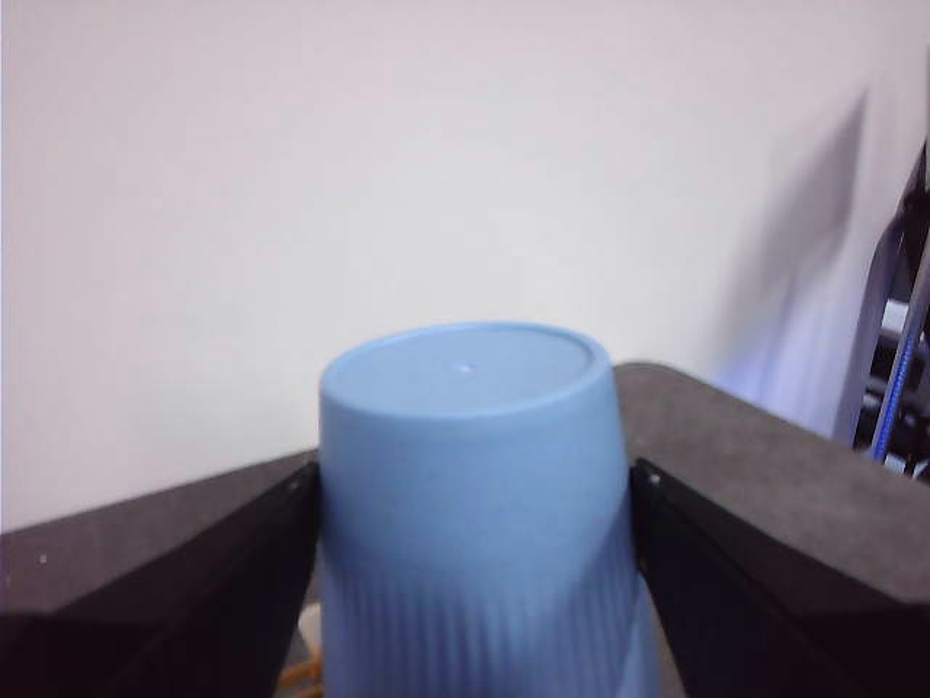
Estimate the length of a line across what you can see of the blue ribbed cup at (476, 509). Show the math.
Actual span ≈ 5.7 cm
Edges: (323, 512), (630, 508)
Span in pixels = sqrt((630 - 323)^2 + (512 - 508)^2) = 307 px
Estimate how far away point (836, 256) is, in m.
1.10
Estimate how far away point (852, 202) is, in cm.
106.5
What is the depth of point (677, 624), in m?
0.11
